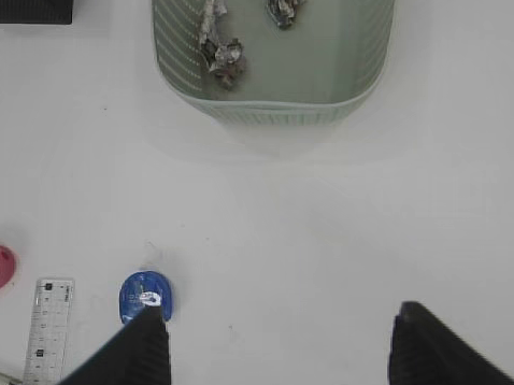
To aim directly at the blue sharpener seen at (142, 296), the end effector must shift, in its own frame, down.
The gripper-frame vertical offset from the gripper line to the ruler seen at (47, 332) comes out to 0.18 meters down.
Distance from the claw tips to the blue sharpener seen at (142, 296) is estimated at 0.29 meters.
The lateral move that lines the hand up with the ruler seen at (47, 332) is 0.17 meters left.
